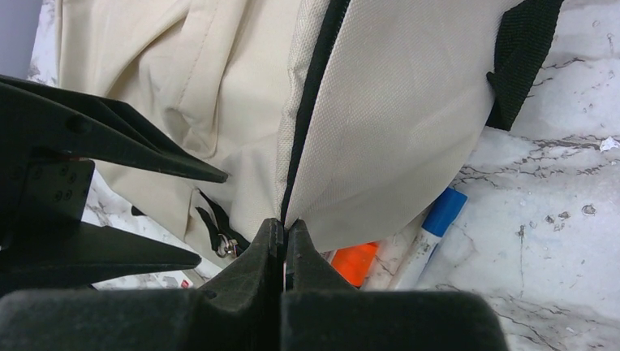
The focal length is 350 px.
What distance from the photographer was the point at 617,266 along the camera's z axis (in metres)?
0.194

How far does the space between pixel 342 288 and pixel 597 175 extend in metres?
0.199

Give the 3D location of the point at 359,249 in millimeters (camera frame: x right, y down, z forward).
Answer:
(35, 53, 251)

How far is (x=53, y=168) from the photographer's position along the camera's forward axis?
17.3cm

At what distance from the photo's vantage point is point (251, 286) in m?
0.078

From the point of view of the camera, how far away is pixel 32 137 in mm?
135

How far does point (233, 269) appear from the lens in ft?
0.297

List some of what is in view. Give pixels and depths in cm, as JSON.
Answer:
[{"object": "bag", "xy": [393, 90], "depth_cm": 13.8}]

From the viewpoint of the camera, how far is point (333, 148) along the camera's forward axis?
0.428ft

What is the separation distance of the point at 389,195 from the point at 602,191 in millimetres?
126

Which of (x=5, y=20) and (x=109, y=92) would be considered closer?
(x=109, y=92)

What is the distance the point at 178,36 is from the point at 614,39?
0.272 m

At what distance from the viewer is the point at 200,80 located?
9.88 inches

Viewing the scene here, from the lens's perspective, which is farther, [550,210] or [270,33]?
[270,33]

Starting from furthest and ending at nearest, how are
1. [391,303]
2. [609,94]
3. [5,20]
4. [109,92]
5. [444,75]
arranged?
[5,20], [109,92], [609,94], [444,75], [391,303]

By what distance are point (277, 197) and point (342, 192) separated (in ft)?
0.090

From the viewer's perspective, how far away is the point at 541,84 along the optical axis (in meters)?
0.216

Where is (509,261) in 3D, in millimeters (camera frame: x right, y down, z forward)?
(123, 53, 218)
